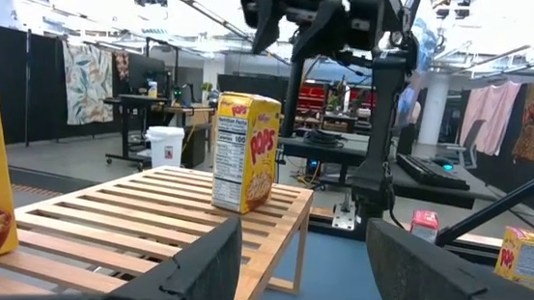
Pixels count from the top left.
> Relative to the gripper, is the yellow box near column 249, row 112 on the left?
Yep
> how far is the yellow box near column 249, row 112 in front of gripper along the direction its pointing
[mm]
About 223 mm
